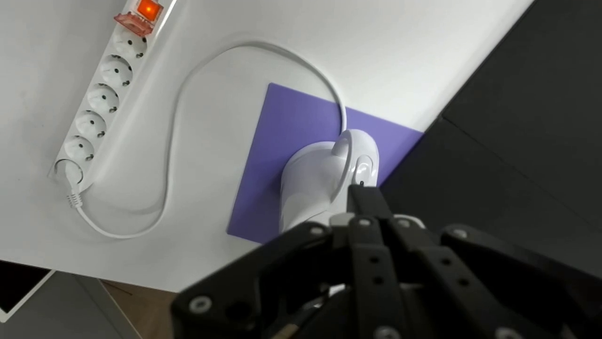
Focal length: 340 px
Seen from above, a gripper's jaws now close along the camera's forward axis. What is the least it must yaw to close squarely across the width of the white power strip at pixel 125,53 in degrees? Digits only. 57
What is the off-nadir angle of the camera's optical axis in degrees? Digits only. 23
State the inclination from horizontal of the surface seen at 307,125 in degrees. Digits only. 0
